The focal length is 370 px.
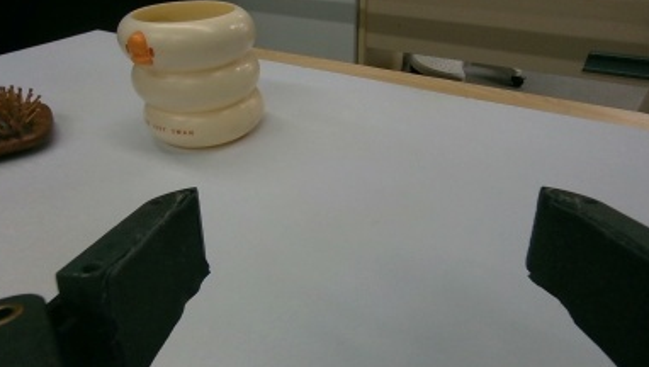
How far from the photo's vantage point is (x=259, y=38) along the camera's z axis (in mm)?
1644

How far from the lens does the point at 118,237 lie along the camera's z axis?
0.071 meters

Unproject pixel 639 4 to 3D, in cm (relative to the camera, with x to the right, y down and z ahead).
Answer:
(90.5, -51.5, 102.4)

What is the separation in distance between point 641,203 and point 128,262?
30.3cm

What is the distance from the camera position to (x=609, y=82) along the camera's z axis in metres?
1.173

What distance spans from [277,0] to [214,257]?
153.0 cm

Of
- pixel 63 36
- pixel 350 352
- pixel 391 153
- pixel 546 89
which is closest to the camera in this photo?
pixel 350 352

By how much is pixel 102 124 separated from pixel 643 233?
0.392 m

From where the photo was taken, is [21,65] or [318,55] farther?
[318,55]

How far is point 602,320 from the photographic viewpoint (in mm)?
74

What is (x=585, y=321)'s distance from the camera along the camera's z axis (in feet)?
0.256

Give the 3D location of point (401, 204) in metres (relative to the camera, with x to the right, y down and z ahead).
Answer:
(0.052, 0.014, 0.246)

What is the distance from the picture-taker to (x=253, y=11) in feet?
5.196

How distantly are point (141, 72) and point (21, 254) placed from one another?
0.468ft

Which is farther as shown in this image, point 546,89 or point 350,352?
point 546,89

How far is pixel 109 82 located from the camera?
1.424 feet

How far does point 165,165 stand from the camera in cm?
29.0

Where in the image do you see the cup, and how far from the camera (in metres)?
[194, 72], 0.272 metres
